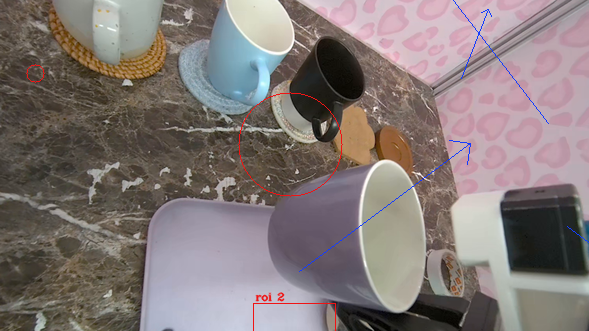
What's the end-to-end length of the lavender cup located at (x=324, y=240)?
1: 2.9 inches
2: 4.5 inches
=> 2
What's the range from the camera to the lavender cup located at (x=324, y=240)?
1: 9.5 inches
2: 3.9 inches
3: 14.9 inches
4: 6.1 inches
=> 4
